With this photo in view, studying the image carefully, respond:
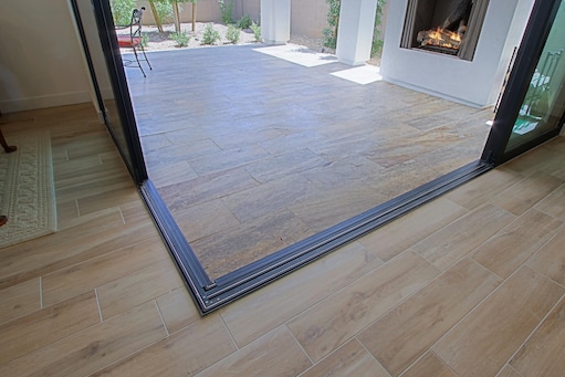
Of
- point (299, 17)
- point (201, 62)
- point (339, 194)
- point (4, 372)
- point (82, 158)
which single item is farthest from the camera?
point (299, 17)

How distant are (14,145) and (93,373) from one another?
2.25 m

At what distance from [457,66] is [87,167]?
3.82 metres

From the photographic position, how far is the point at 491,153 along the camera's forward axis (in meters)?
2.38

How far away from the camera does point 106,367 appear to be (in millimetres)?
1196

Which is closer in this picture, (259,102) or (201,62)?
(259,102)

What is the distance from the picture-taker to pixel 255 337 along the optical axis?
1.28 m

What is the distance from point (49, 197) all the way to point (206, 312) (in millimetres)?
1362

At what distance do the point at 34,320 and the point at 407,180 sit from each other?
2.09m

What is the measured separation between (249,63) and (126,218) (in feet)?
13.3

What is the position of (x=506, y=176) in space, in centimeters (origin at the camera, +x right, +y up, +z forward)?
(161, 9, 230)

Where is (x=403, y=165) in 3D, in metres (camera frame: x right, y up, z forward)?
(0.91, 0.18, 2.45)

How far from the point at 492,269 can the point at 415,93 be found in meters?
3.06

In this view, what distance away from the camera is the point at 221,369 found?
1.18m

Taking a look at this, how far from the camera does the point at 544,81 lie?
7.89ft

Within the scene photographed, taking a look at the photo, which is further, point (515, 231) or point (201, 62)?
point (201, 62)

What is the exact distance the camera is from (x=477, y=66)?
348cm

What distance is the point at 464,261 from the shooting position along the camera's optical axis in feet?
5.23

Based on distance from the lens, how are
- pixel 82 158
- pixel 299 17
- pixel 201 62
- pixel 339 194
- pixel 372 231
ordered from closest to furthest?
pixel 372 231 → pixel 339 194 → pixel 82 158 → pixel 201 62 → pixel 299 17

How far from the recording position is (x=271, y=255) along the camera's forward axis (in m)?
1.63

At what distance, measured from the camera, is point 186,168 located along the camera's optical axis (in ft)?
7.79

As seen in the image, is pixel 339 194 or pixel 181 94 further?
pixel 181 94

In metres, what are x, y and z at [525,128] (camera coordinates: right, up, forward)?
(1.92, 0.47, 2.50)
